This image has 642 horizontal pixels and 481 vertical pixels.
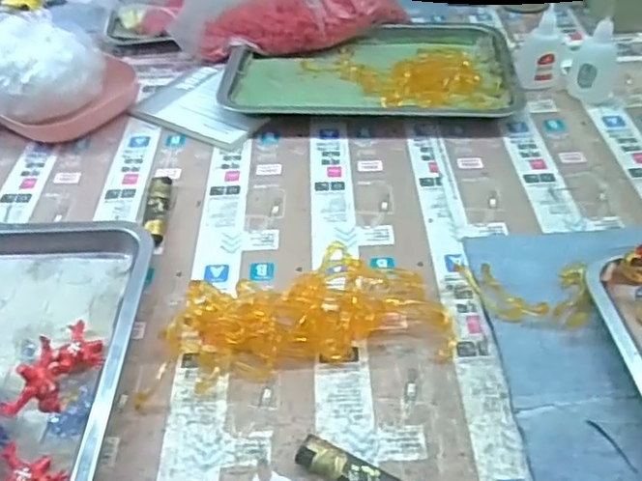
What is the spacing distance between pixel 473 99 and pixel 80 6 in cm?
51.3

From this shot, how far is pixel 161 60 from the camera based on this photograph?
2.484ft

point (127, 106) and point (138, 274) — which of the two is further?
point (127, 106)

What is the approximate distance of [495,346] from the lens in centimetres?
44.7

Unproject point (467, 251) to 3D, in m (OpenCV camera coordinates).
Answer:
(0.116, 0.009, 0.514)

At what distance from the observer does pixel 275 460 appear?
1.292ft

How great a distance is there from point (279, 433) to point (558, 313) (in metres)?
0.21

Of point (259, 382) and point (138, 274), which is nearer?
point (259, 382)

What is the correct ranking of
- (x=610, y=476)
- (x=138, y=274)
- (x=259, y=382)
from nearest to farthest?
(x=610, y=476)
(x=259, y=382)
(x=138, y=274)

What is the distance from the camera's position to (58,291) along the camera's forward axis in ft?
1.62

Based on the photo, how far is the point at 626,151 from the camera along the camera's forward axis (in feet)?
1.98

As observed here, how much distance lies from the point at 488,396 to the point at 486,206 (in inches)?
7.54

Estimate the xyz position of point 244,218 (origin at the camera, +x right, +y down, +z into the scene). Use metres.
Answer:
(-0.066, -0.019, 0.554)

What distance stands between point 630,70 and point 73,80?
58.7 cm

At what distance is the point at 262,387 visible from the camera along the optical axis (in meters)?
0.43

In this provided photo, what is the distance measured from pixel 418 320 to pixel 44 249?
0.998ft

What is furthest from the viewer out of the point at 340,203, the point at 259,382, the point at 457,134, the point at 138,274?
the point at 457,134

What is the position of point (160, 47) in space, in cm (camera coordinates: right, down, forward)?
(-19.2, -23.0, 77.3)

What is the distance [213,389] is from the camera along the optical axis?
42.9 centimetres

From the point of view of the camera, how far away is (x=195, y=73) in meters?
0.73

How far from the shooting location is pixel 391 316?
46.8cm

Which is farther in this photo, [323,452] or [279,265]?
[279,265]

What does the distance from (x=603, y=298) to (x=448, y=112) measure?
0.27 m
